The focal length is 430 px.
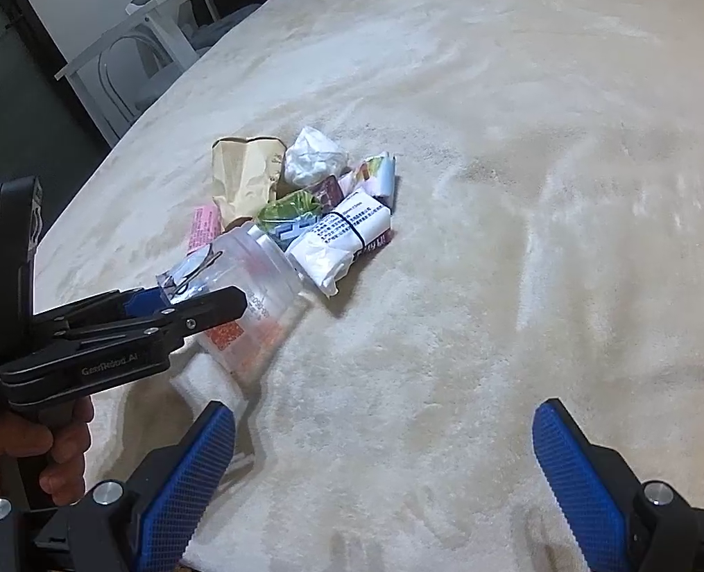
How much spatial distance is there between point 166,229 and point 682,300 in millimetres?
443

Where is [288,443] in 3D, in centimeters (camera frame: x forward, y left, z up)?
(24.3, 3.9, -9.4)

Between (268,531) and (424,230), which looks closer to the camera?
(268,531)

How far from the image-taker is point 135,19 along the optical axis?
91.7cm

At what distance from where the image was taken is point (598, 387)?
18.3 cm

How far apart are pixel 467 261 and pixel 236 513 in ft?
0.711

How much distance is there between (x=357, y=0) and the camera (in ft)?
2.590

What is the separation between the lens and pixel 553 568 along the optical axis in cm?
15.2

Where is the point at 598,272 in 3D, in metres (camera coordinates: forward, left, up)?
(0.216, -0.141, 0.008)

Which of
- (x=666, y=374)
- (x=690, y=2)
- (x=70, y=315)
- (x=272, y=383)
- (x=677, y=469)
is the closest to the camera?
(x=677, y=469)

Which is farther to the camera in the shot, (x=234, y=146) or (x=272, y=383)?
(x=234, y=146)

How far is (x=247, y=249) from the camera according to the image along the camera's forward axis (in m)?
0.249

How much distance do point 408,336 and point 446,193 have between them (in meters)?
0.118

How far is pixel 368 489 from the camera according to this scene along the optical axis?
0.691ft

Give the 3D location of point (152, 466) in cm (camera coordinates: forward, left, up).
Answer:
(8.5, 4.7, -4.1)

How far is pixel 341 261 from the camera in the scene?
10.29 inches

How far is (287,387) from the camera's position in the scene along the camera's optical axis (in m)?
0.260

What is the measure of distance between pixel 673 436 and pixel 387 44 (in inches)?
22.51

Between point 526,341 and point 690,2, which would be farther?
point 690,2

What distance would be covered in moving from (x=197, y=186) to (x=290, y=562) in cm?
37.4

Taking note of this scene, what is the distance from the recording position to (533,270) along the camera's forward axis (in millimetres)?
235

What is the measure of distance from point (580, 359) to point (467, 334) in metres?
0.064

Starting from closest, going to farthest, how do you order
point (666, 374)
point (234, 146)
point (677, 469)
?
point (677, 469), point (666, 374), point (234, 146)
